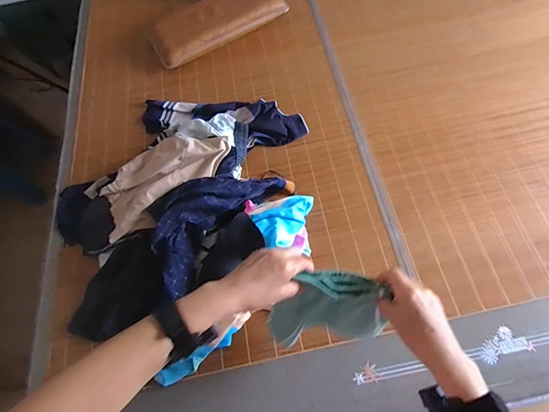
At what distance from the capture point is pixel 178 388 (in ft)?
2.61

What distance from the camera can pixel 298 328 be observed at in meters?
0.72

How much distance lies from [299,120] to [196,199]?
37.8 centimetres

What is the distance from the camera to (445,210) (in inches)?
34.25

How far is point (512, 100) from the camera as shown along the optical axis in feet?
3.16

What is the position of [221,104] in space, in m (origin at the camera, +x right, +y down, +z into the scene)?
(-0.169, -0.329, 1.076)

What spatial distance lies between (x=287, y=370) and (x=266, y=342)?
2.95 inches

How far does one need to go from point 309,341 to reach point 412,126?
67.6 cm

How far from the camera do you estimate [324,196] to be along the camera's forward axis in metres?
0.92

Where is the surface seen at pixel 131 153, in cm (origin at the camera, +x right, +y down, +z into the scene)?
(-45.0, -17.0, 109.4)

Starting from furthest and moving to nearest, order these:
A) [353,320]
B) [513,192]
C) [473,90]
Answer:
[473,90]
[513,192]
[353,320]

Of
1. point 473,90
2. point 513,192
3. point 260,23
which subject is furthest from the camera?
point 260,23

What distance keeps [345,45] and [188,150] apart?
2.229 feet

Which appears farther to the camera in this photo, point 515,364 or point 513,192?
point 513,192

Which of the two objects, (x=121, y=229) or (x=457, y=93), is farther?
(x=457, y=93)

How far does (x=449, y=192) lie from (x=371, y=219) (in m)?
0.23

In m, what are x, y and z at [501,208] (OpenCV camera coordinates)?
(0.587, 0.007, 0.832)

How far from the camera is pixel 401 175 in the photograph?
2.984 ft

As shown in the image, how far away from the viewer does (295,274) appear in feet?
1.44

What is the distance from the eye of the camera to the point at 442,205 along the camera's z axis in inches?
34.45

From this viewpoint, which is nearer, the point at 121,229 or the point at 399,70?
the point at 121,229

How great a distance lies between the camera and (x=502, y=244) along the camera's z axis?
79.9 cm

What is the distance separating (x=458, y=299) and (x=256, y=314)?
1.564 ft
